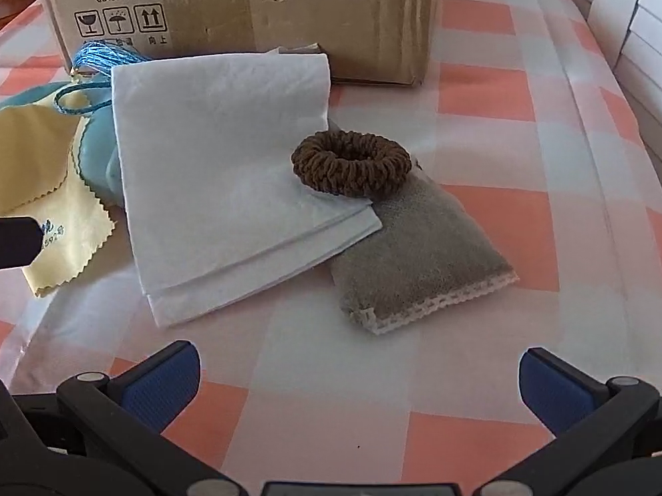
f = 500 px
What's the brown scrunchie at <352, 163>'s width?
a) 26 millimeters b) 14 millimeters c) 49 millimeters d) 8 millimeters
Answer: c)
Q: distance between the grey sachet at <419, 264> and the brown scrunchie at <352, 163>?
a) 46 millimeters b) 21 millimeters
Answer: a)
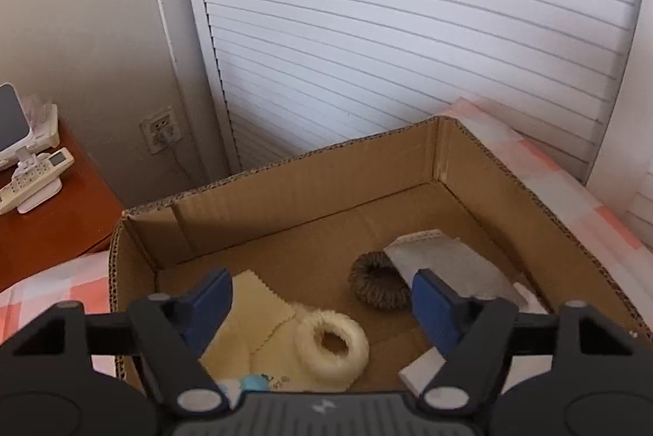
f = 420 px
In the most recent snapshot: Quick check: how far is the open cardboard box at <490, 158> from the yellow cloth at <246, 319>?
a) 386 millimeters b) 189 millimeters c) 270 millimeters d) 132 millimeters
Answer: b)
